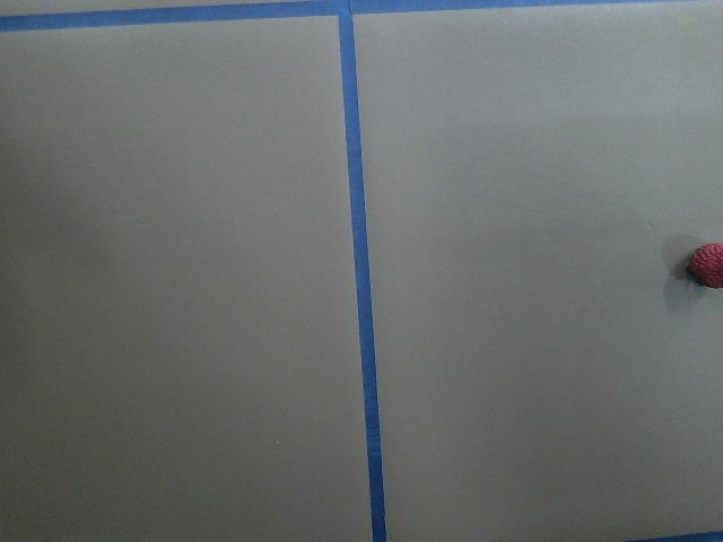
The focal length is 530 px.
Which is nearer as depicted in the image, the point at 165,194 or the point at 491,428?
the point at 165,194

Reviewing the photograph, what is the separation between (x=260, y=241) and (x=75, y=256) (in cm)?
12.1

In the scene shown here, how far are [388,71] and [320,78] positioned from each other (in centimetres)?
4.5

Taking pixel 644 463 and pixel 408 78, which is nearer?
pixel 408 78

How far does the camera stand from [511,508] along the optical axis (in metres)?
0.376

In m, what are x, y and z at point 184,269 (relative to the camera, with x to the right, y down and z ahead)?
(-0.118, -0.003, 0.351)

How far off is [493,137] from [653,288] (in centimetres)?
15.7

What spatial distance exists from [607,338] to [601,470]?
0.316ft

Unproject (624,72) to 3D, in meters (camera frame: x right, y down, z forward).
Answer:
(0.179, -0.138, 0.359)

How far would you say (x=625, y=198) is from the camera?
14.39 inches

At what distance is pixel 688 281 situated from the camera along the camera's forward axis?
14.65 inches

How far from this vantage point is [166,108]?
0.343 meters

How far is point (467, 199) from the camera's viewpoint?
359 mm

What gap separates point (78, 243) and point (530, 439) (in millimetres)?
337

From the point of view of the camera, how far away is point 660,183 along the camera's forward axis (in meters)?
0.366

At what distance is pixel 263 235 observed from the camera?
0.352m

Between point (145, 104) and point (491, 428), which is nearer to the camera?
point (145, 104)

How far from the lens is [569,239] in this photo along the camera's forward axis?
36.5cm

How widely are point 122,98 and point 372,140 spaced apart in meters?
0.164

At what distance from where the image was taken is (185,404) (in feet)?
1.170

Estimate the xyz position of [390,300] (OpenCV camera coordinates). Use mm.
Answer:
(19, 18, 360)
